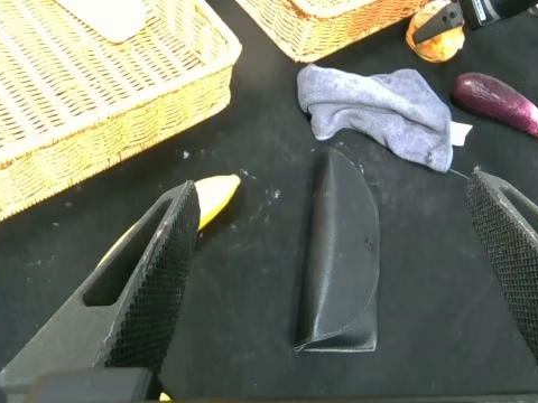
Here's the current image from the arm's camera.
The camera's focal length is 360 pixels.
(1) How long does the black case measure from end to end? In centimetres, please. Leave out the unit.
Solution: 16.7
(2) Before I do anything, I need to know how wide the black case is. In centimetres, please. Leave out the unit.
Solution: 6.2
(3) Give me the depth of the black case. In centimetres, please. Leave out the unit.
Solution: 29.2
